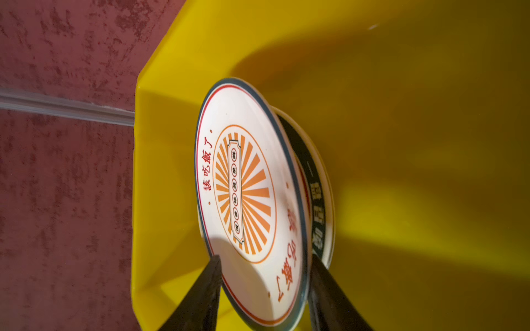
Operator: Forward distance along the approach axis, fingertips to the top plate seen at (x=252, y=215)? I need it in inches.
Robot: Approx. 1.5 inches.
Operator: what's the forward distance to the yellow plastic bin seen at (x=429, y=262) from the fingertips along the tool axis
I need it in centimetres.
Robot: I'd say 0.6 centimetres.
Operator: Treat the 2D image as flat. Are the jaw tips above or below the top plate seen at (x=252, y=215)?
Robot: In the 2D image, the jaw tips are below the top plate seen at (x=252, y=215).
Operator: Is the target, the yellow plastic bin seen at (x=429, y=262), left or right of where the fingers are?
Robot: Looks like right.
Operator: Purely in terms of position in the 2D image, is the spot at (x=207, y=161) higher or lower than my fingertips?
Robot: In the 2D image, the spot at (x=207, y=161) appears higher than the fingertips.
